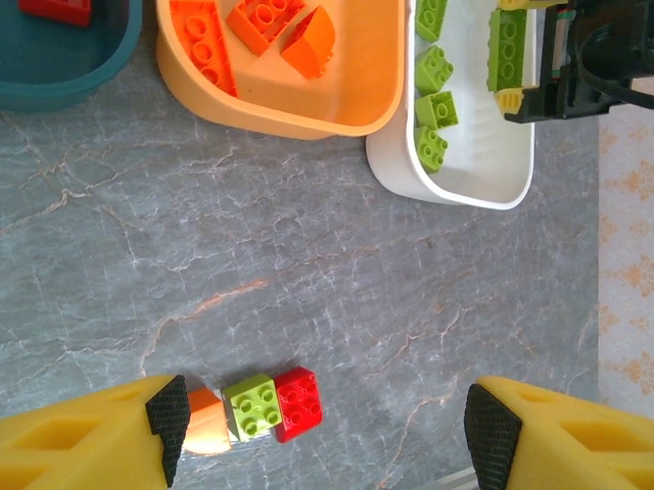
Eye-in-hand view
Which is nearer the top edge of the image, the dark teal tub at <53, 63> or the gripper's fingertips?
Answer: the dark teal tub at <53, 63>
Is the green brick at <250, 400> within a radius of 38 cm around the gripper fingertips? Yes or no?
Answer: yes
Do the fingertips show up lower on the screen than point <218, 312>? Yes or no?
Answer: yes
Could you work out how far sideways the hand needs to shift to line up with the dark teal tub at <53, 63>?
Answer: left by 6.0 in
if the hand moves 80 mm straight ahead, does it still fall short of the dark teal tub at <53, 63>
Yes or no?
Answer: yes
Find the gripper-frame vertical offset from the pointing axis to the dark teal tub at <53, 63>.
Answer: up by 2.6 in
